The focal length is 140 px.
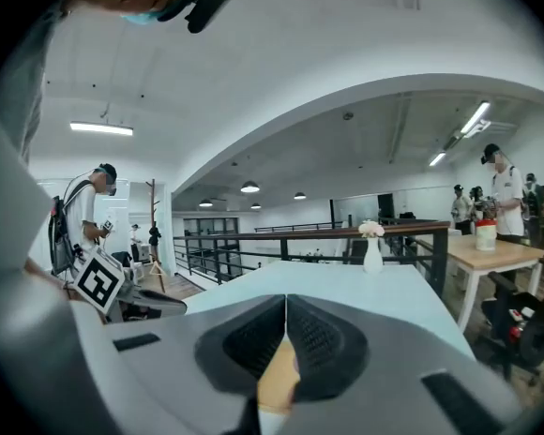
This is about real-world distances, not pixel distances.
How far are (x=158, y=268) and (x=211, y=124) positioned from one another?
7.855 ft

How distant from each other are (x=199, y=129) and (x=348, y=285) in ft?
11.34

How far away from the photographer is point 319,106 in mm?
1096

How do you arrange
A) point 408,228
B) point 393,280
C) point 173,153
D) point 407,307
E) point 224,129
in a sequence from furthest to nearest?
point 173,153, point 224,129, point 408,228, point 393,280, point 407,307

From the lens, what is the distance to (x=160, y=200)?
11.018 feet

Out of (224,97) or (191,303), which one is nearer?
(191,303)

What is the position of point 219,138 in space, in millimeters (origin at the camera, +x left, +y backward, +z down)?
(798, -1958, -1193)

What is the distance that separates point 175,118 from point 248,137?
258.8 centimetres

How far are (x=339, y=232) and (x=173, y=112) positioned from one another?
3.96 metres

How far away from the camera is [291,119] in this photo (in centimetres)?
130.5

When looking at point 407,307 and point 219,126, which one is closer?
point 407,307

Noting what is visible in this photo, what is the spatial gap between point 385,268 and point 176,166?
4.52 m

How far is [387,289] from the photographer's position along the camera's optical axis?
0.44 metres

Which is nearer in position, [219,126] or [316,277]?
[316,277]

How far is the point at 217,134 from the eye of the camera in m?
2.04

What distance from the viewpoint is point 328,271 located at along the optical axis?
0.78 m

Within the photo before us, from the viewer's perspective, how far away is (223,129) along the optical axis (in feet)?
6.30

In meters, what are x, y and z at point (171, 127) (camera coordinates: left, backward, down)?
(2.545, -2.865, -2.253)

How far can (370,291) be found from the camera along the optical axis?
1.540 ft

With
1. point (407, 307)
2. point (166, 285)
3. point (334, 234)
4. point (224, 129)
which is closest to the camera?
point (407, 307)

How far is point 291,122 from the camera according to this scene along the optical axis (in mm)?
1347

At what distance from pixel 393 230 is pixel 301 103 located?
132.8 cm

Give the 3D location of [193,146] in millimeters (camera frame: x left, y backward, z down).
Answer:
(1657, -2661, -1483)
